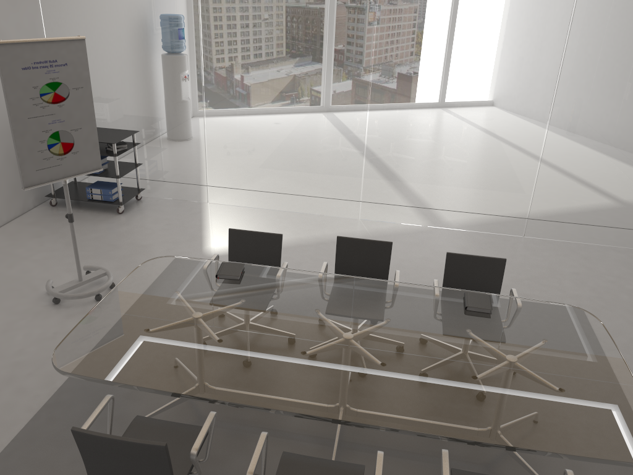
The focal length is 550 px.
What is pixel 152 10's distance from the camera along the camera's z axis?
19.4ft

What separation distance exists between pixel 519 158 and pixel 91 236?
4640 mm

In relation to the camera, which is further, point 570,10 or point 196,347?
point 570,10

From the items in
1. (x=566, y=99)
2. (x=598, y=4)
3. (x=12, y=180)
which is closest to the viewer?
(x=598, y=4)

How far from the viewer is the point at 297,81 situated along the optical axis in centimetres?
597

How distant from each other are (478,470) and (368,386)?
40.4 inches

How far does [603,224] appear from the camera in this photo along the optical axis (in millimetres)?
6027

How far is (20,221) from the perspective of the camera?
19.9ft

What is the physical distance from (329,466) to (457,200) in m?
4.16

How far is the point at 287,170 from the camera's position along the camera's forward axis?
6.42 meters

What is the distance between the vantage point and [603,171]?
5794 mm

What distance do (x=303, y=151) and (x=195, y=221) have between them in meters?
1.47

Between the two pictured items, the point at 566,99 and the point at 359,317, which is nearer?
the point at 359,317

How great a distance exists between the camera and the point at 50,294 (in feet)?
15.0

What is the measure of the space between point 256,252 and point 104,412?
151 cm

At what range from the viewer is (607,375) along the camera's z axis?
289 centimetres

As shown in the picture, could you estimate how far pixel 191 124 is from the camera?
6.39m

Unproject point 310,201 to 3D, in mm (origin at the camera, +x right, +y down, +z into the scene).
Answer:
(-70, -430, 6524)

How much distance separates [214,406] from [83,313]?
63.8 inches

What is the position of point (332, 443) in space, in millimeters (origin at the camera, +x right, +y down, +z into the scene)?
(96, 1250, 3333)

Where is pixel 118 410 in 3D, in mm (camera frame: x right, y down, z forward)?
(-1262, 1108, 3503)

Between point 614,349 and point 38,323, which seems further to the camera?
point 38,323

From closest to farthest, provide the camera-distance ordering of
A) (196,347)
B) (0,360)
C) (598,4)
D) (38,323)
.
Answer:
(196,347) < (0,360) < (38,323) < (598,4)
